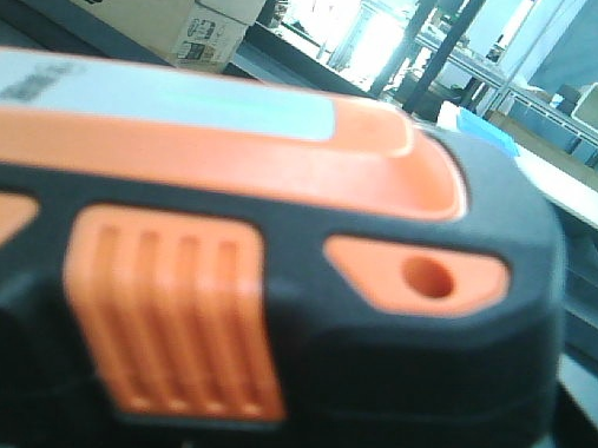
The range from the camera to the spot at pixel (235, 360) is 0.061 m.
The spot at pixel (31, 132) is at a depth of 0.069 m.
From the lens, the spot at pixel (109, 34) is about 0.789 m away.
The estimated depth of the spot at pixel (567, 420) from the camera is 0.087 m.
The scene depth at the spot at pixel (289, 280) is 0.058 m.
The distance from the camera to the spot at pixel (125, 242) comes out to 0.059 m.
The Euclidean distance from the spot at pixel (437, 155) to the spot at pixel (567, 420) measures 0.046 m.
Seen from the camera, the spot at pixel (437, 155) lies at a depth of 0.075 m.
